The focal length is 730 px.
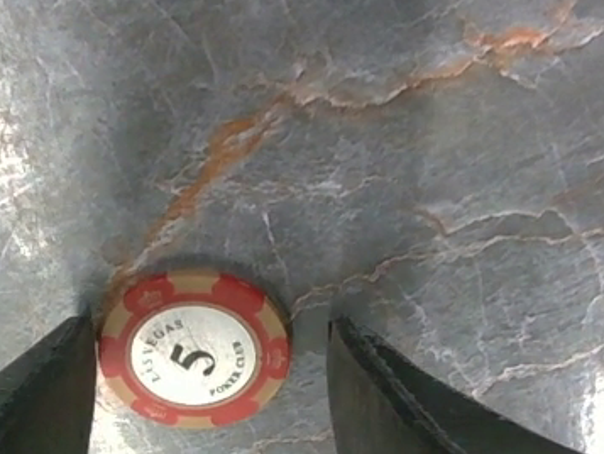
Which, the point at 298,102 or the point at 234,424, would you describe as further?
the point at 234,424

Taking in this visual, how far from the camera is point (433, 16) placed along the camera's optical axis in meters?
0.12

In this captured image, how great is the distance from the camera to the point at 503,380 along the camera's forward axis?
164mm

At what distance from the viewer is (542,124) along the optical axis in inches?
5.35

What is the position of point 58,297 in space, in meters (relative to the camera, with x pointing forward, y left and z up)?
(0.143, 0.049, -0.014)

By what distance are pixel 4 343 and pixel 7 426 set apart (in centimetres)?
6.9

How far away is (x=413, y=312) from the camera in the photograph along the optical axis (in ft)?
0.50

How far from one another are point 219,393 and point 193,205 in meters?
0.04

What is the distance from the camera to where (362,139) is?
0.439ft

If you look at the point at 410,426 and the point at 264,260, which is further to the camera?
the point at 264,260

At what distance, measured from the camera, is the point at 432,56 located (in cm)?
12.8

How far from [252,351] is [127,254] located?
0.03m

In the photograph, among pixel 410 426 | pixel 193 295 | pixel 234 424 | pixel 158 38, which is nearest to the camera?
pixel 410 426

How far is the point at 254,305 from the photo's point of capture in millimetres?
145

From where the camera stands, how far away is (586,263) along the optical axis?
0.15 m

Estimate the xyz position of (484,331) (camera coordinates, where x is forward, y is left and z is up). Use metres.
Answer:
(0.157, -0.037, -0.022)

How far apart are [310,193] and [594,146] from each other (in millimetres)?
52

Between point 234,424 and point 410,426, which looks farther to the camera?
point 234,424

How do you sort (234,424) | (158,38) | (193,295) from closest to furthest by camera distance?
(158,38) → (193,295) → (234,424)

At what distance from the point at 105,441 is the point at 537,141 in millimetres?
111

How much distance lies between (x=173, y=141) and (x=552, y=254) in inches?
3.04

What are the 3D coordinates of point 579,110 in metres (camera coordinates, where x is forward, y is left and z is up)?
(0.136, -0.048, 0.020)

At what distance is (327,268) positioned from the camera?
14.6 cm
